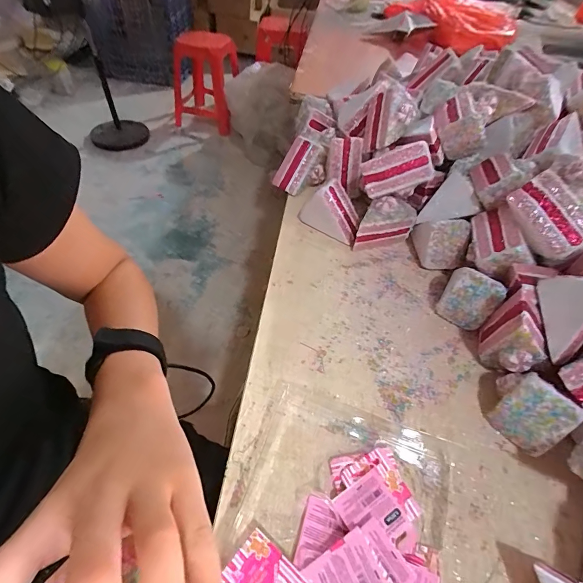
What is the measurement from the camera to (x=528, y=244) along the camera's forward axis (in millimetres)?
404

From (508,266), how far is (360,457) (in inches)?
10.50

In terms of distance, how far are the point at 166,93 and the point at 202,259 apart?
152.8 centimetres

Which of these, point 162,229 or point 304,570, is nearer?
point 304,570

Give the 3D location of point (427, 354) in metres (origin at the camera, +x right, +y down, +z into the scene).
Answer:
(0.154, 0.071, 0.398)

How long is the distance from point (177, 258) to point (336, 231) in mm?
1065

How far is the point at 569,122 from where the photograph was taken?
0.460 meters

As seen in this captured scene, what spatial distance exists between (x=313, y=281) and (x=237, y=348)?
29.81 inches

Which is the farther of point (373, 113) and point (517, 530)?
point (373, 113)

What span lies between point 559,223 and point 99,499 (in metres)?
0.451

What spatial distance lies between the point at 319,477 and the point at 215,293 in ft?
3.500

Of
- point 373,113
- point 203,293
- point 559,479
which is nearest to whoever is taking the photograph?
point 559,479

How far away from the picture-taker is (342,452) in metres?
0.321

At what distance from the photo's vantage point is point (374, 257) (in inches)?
19.25

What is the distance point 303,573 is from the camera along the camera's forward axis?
0.253 metres

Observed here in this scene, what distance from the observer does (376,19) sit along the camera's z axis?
142.8cm

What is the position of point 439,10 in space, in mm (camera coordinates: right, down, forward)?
(537, -1019, 1275)

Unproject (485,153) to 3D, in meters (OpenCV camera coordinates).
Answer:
(0.283, -0.200, 0.511)

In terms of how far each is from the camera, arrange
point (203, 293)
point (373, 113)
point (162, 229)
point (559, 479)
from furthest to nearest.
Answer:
point (162, 229) → point (203, 293) → point (373, 113) → point (559, 479)

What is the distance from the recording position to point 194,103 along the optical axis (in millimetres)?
2442

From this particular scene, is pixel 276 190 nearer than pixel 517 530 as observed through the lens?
No

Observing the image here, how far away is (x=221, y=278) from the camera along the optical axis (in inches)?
53.97

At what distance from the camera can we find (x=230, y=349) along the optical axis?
3.760 feet
